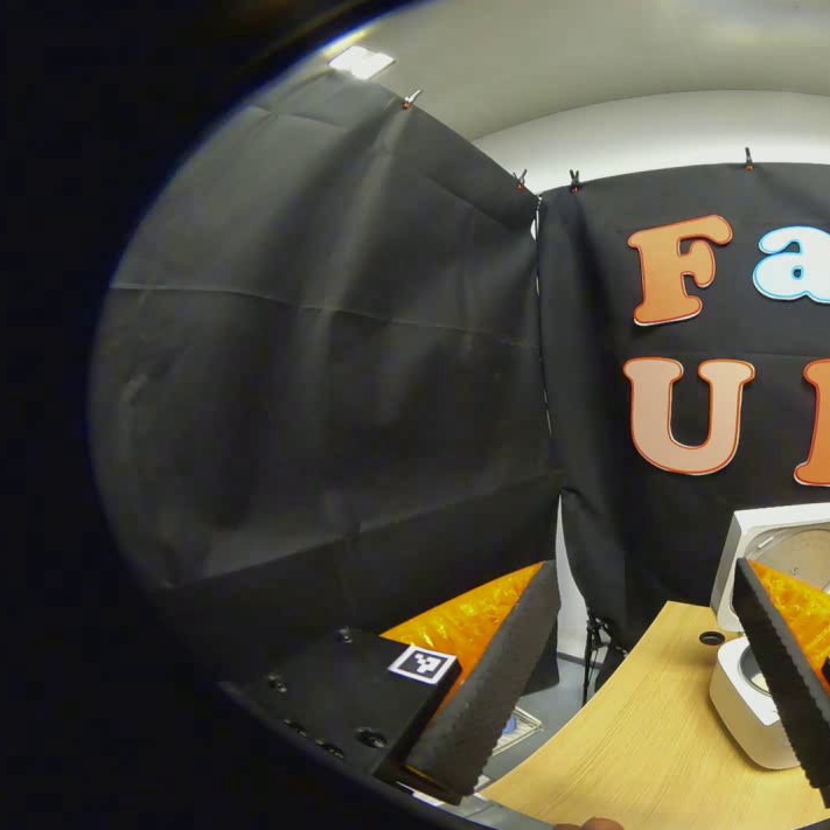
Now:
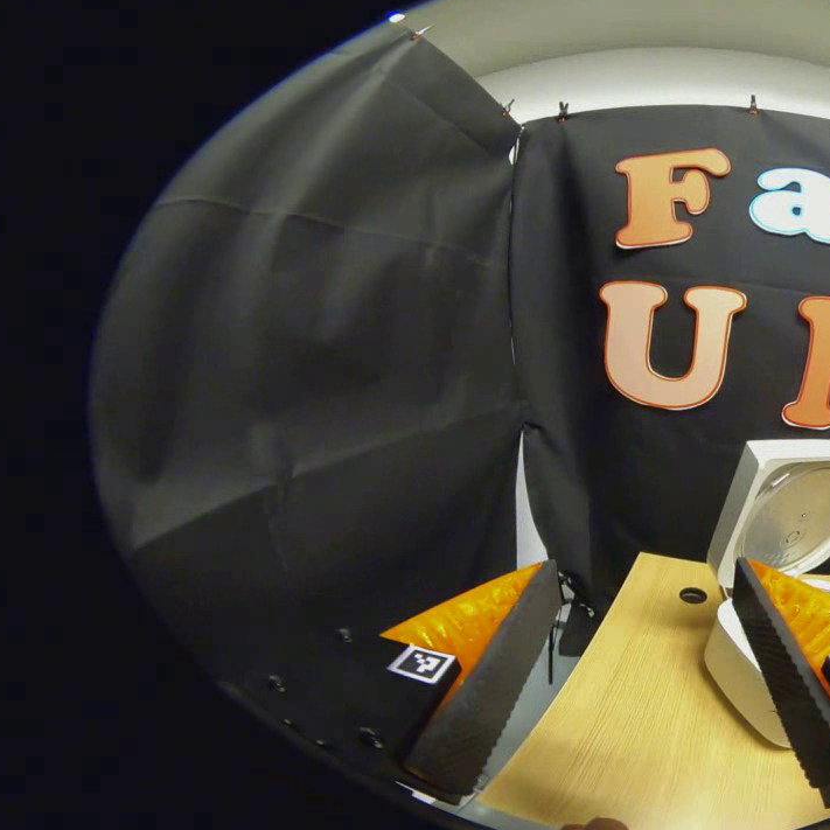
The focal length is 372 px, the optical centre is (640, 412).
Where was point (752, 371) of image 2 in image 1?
[764, 436]
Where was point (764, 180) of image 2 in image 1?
[764, 243]
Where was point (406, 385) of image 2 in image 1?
[454, 458]
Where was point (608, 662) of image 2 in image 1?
[625, 691]
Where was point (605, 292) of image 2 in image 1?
[628, 368]
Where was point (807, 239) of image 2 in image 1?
[809, 302]
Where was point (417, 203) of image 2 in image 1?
[450, 293]
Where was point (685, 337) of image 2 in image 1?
[702, 408]
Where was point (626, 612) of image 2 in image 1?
[647, 651]
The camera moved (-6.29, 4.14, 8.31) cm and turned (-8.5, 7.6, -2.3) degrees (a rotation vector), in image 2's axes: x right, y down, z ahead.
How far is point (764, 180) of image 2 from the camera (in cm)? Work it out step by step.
Same point in image 1: (764, 243)
Lens distortion: too large to triangulate
Depth ≈ 67.1 cm
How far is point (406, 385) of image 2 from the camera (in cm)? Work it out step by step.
Same point in image 1: (454, 458)
Lens distortion: too large to triangulate
Depth ≈ 54.4 cm
